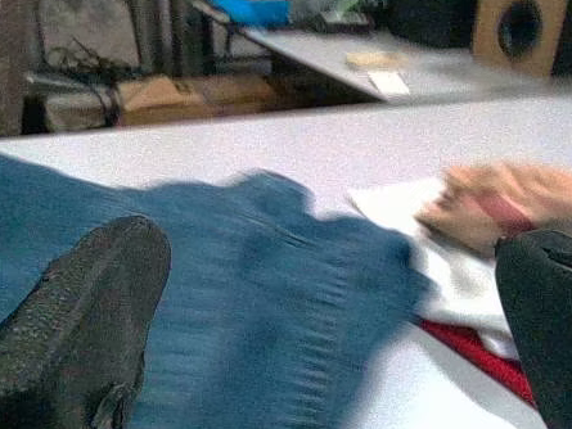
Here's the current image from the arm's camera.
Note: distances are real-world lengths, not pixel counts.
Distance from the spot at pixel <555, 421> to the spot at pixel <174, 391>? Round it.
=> 0.13m
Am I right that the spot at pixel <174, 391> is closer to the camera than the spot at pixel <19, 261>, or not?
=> yes
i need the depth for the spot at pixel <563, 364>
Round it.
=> 0.08m
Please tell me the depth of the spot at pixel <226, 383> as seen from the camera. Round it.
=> 0.19m
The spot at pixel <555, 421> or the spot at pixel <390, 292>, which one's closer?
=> the spot at pixel <555, 421>
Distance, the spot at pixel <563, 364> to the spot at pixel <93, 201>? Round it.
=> 0.24m
